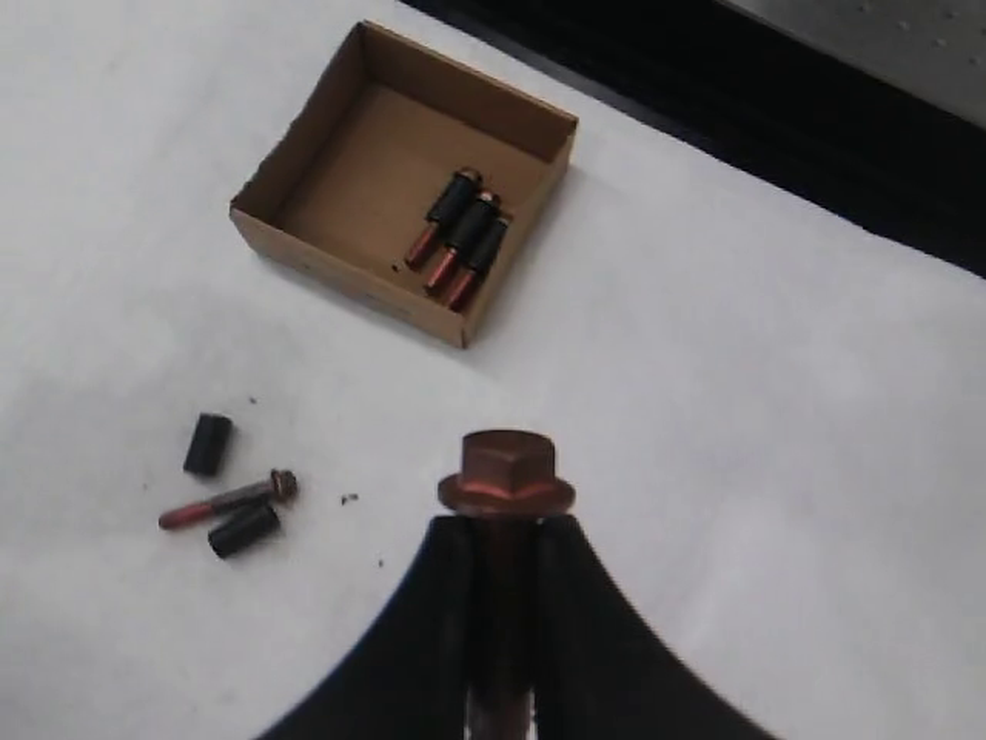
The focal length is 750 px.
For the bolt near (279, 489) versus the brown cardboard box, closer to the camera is the bolt.
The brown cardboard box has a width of 0.161 m.
